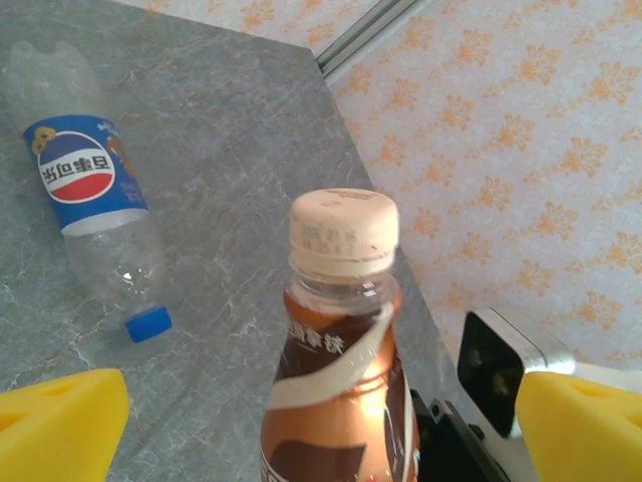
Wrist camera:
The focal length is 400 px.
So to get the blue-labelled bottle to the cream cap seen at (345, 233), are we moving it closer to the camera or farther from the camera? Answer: closer
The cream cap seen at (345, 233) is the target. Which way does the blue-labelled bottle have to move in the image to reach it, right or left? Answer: right
